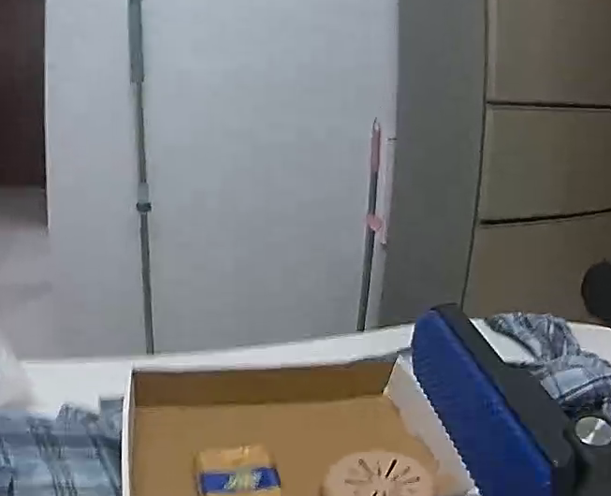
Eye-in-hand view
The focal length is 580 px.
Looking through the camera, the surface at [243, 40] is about 140.0 cm away.
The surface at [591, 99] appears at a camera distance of 118.4 cm.
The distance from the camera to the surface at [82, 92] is 131.8 cm.
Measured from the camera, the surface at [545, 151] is 118.5 cm away.
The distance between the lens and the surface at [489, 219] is 120.1 cm.
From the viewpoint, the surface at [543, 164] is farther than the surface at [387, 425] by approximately 71.3 cm.
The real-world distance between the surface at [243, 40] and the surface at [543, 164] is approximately 80.3 cm.
